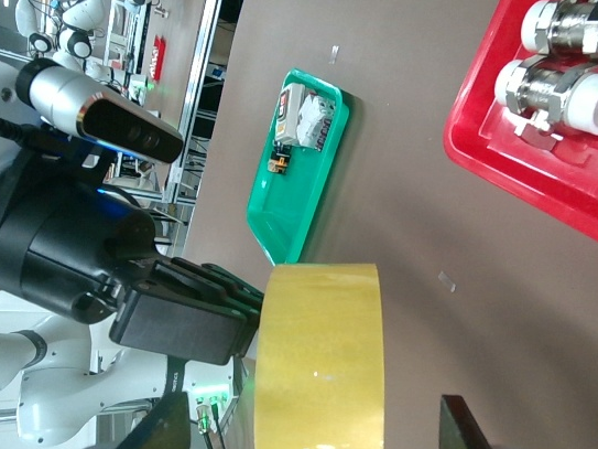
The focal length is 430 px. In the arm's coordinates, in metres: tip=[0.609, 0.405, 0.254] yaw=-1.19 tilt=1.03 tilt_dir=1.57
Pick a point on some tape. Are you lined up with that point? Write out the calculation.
Tape: pixel (321, 380)
Where the gripper would land, going straight down: (319, 404)
Error right in the image ≈ 0.001 m
Error up in the image ≈ 0.009 m
Image right, in the arm's axes = (cos(yaw), sin(yaw)) = (cos(-1.19), sin(-1.19)) = (0.372, -0.928)
Image up, in the arm's axes = (-sin(yaw), cos(yaw)) = (0.928, 0.372)
Move = error right * image right + error up * image up = 0.001 * (0.372, -0.928) + 0.009 * (0.928, 0.372) = (0.009, 0.002) m
New position = tip + move = (0.609, 0.405) + (0.009, 0.002) = (0.618, 0.407) m
Distance to move = sqrt(0.009^2 + 0.002^2) = 0.009 m
Lined up (within 0.02 m)? 0.009 < 0.02, so yes
